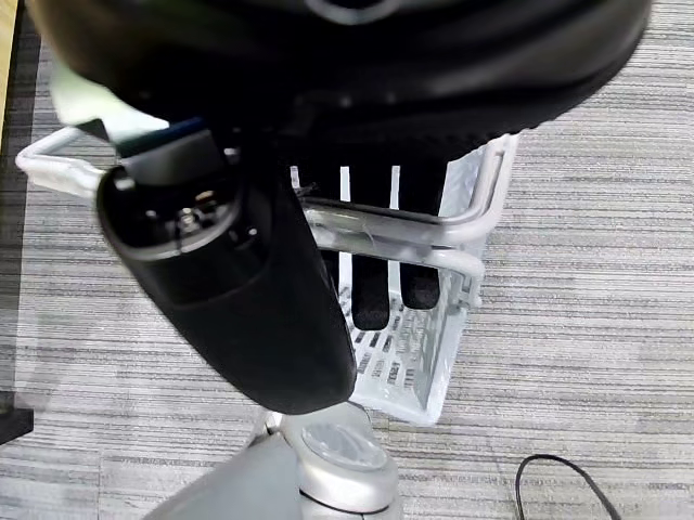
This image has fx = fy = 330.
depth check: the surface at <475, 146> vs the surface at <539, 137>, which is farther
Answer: The surface at <539, 137>.
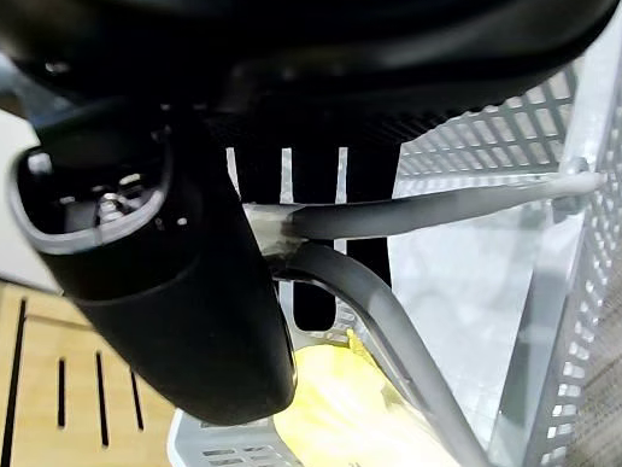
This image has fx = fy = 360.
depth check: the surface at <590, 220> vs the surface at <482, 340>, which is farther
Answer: The surface at <482, 340>.
